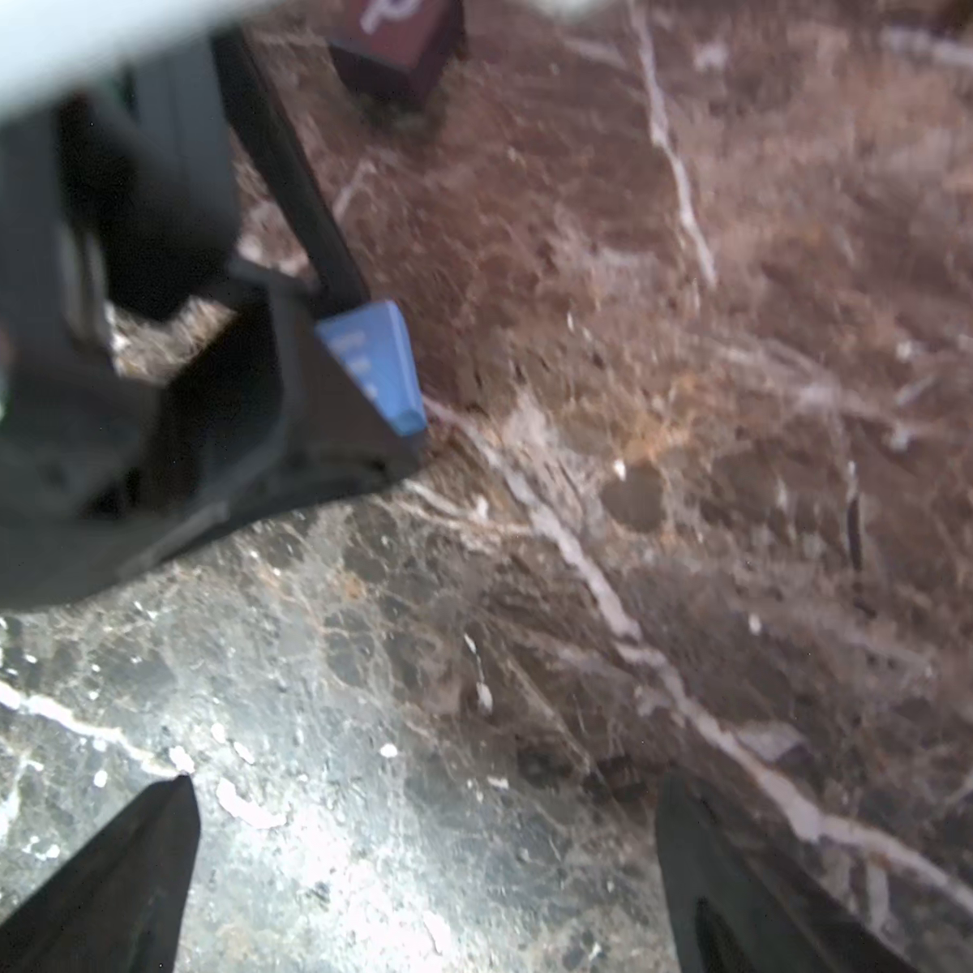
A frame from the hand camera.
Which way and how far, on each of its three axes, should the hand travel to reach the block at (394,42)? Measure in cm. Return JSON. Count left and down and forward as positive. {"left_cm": 0.8, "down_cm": -12.7, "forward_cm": 13.1}
